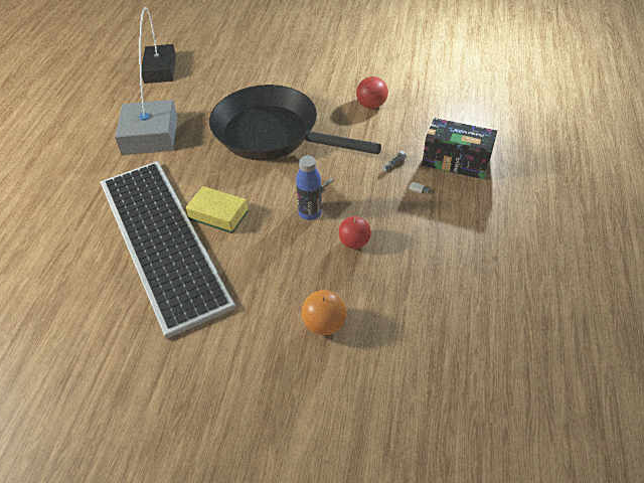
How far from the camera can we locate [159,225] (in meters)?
1.147

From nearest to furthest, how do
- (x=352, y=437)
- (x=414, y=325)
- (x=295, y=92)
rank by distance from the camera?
(x=352, y=437) → (x=414, y=325) → (x=295, y=92)

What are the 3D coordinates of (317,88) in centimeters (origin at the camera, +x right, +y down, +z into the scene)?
(-1.1, -37.5, 145.9)

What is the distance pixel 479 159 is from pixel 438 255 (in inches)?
9.08

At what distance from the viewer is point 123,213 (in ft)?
3.853

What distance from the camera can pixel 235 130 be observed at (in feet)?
4.444

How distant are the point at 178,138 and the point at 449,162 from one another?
23.69 inches

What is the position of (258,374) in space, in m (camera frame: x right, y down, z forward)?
(-0.103, 0.214, 0.953)

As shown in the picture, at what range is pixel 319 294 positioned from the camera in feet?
3.193

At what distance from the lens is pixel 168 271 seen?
42.24 inches

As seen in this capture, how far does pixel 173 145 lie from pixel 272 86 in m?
0.273

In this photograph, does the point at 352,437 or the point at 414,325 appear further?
the point at 414,325

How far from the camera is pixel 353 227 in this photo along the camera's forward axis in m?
1.083

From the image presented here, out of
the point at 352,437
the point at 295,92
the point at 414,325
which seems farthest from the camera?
the point at 295,92

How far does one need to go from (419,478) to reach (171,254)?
577 millimetres

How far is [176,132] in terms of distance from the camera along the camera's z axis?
1362 millimetres

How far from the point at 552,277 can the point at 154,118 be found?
0.880m

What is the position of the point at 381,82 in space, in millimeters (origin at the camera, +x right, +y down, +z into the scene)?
(135, -360, 1360)

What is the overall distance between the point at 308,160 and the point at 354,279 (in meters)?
0.231

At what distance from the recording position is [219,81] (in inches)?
58.73

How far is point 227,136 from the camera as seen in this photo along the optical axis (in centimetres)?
134.1

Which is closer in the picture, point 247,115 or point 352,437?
point 352,437
